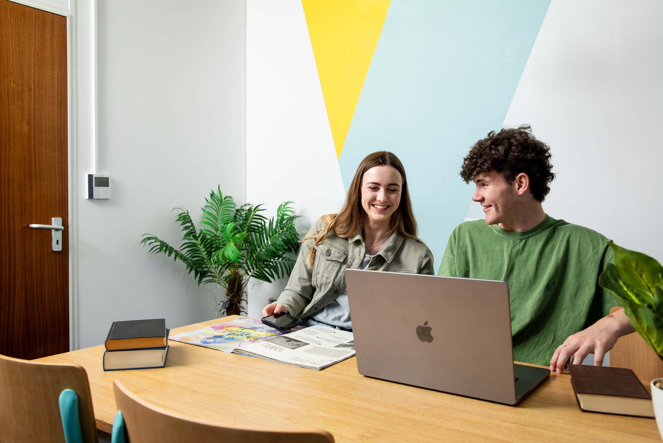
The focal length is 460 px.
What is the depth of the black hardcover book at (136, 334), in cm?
122.6
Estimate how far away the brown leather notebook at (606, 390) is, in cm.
92.4
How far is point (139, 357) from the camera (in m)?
1.21
